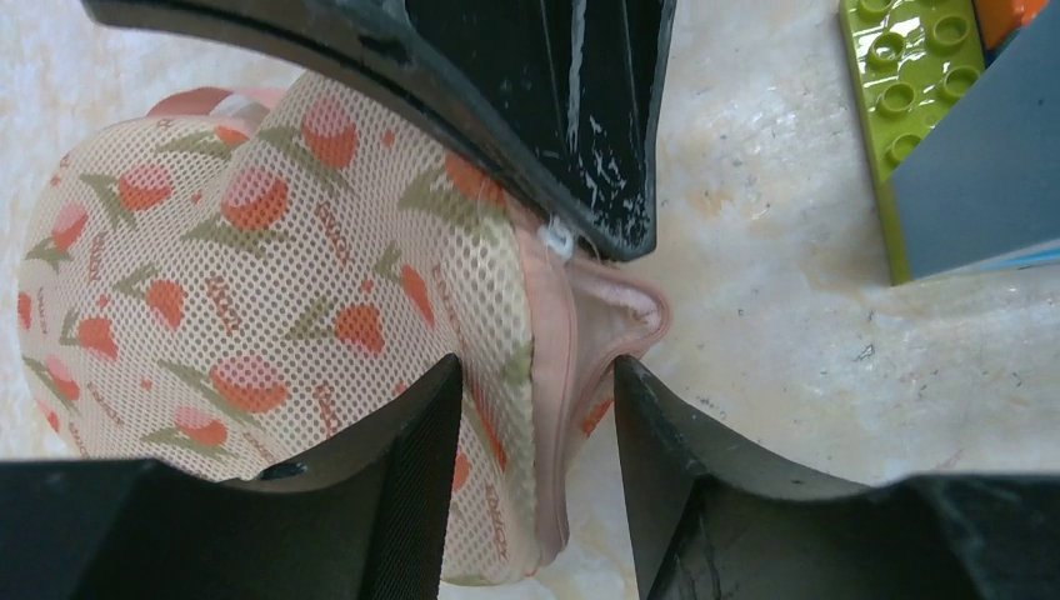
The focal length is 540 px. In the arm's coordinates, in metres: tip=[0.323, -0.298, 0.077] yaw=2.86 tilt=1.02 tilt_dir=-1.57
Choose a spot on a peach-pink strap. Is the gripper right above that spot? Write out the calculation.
Peach-pink strap: at (204, 96)
Where the gripper would land: (538, 370)
Error right in the picture ~ -0.166 m
Error up in the picture ~ 0.117 m
Picture right, in the arm's axes = (cos(yaw), sin(yaw)) = (cos(2.86), sin(2.86)) = (-0.961, 0.278)
Picture up, in the arm's axes = (-sin(yaw), cos(yaw)) = (-0.278, -0.961)
Move = error right * picture right + error up * picture up = -0.166 * (-0.961, 0.278) + 0.117 * (-0.278, -0.961) = (0.127, -0.159) m
Goal = tip + move = (0.323, -0.298) + (0.127, -0.159) = (0.450, -0.457) m
Length of the move = sqrt(0.127**2 + (-0.159)**2) = 0.203 m
Lined up (within 0.02 m)? 0.203 >= 0.02, so no
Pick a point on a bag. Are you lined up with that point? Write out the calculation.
Bag: at (278, 253)
Where the gripper would land: (538, 370)
Error right in the picture ~ -0.093 m
Error up in the picture ~ 0.039 m
Picture right, in the arm's axes = (cos(yaw), sin(yaw)) = (cos(2.86), sin(2.86)) = (-0.961, 0.278)
Picture up, in the arm's axes = (-sin(yaw), cos(yaw)) = (-0.278, -0.961)
Move = error right * picture right + error up * picture up = -0.093 * (-0.961, 0.278) + 0.039 * (-0.278, -0.961) = (0.079, -0.063) m
Goal = tip + move = (0.323, -0.298) + (0.079, -0.063) = (0.402, -0.361) m
Length of the move = sqrt(0.079**2 + (-0.063)**2) = 0.101 m
Lined up (within 0.02 m)? 0.101 >= 0.02, so no
